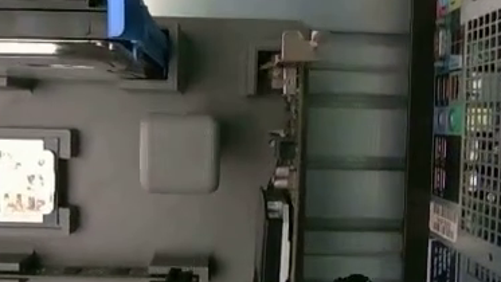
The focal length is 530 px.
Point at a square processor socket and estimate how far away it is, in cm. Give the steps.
Pixel: (22, 160)
Opposite edges: (25, 129), (25, 231)
Size in pixels = 231 - 129 = 102 px
Physical size ~ 6.2 cm
Distance = focal length * physical size / size in pixels = 530 * 6.2 / 102 = 32.2 cm
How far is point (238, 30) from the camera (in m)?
0.329
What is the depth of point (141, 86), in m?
0.292
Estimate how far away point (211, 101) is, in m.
0.331
